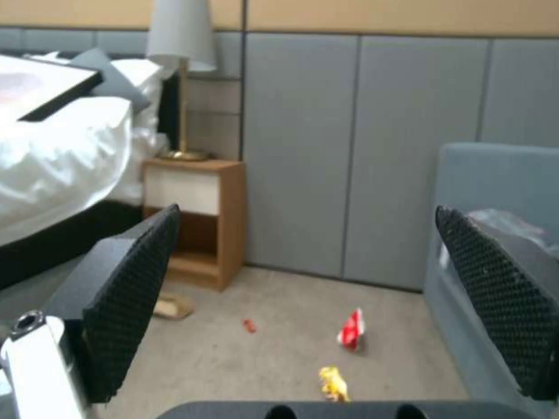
Pixel x=194, y=271 and pixel x=314, y=364: which is further from the camera?
[A] pixel x=314, y=364
[B] pixel x=194, y=271
B
Depth estimate for pixel x=206, y=31, please.
[A] 3.7 m
[B] 1.4 m
[C] 2.3 m
B
Estimate the true distance between pixel x=239, y=187 and pixel x=450, y=156.
[A] 1.0 m
[B] 0.5 m
A
Identify the one closer to the camera: pixel x=450, y=156 or pixel x=239, y=187.
[A] pixel x=450, y=156
[B] pixel x=239, y=187
A
Roughly how far is pixel x=314, y=364 from pixel x=206, y=31 in the actual scene?
[A] 4.7 m
[B] 2.4 m
[C] 1.2 m
C
What's the camera's distance to pixel x=306, y=78?
[A] 0.7 m
[B] 1.5 m
B
Pixel x=291, y=310 is how far from pixel x=194, y=271?
[A] 2.2 m
[B] 1.1 m
[C] 0.5 m
C
